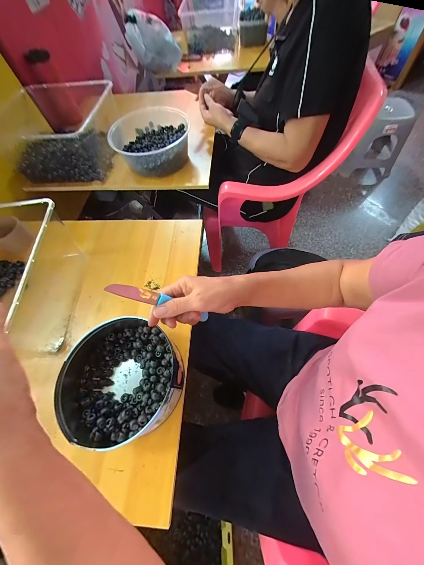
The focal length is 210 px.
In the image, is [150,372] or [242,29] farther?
[242,29]

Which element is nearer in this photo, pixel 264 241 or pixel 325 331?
pixel 325 331

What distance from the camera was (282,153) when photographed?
2.278 ft

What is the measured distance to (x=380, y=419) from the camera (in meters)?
0.177

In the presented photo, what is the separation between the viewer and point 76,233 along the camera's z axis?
0.576 metres

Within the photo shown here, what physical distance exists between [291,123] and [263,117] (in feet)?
0.487

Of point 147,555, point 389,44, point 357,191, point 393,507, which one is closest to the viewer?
point 393,507

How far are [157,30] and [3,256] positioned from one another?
1218 millimetres

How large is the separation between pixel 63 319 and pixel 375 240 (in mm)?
1357

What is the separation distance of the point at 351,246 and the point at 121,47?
1.630 meters

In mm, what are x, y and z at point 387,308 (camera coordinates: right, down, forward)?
(180, 28, 210)

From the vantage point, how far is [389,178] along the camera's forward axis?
1254 mm

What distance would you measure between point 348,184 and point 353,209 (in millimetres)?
196

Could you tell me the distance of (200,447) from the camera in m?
0.420

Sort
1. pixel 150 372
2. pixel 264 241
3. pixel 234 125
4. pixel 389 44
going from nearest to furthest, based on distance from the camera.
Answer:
pixel 150 372
pixel 234 125
pixel 264 241
pixel 389 44

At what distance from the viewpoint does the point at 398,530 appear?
124mm

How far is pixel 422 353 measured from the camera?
16.7 cm

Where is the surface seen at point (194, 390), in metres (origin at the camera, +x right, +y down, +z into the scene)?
(-0.068, 0.458, 0.862)

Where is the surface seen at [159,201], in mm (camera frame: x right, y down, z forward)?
(-271, -419, 1156)

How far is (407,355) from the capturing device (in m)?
0.175

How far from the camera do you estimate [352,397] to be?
0.696ft

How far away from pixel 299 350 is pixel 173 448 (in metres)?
0.332

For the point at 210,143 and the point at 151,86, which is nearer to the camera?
the point at 210,143
